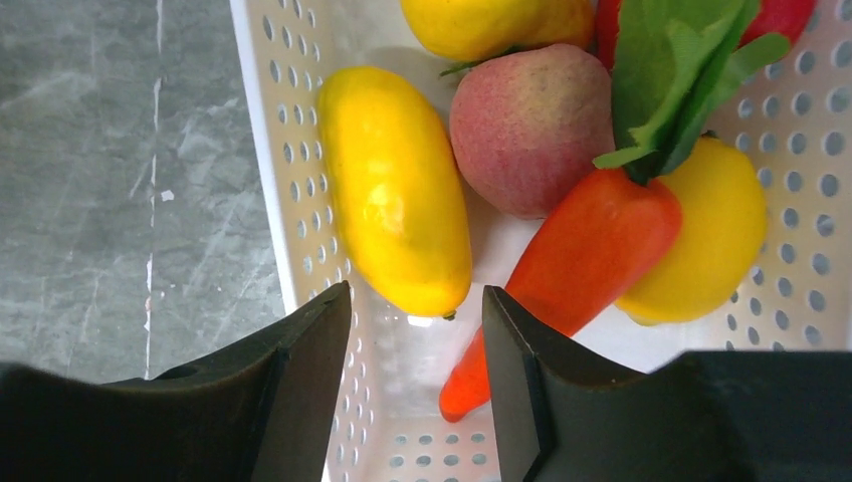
Measure the sideways offset of the red pepper at (785,22) from the jaws. Report lengths in mm. Roughly is fine. Don't use digits.
=> One hundred twenty-six millimetres right.
Measure the sideways offset of the carrot from the jaws. Report lengths in mm. Roughly is fine. Don't use digits.
=> Sixty-five millimetres right.
Measure the sideways offset of the white slotted basket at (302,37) from the jaws. Report lengths in mm. Roughly is fine. Don't use digits.
=> Fifty millimetres left.
gripper pushed 40 millimetres where it points... still short of the white slotted basket? Yes or no?
=> Yes.
